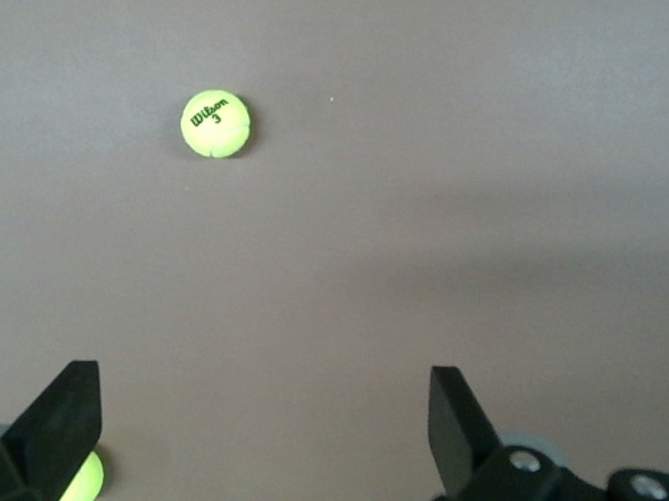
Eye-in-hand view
How far is the ball at (214,122) from where the picture was taken?
Options: 80.9 cm | 24.4 cm | 54.3 cm | 36.4 cm
Answer: 54.3 cm
What's the ball at (214,122)'s width?
Options: 6.7 cm | 3.9 cm
Answer: 6.7 cm
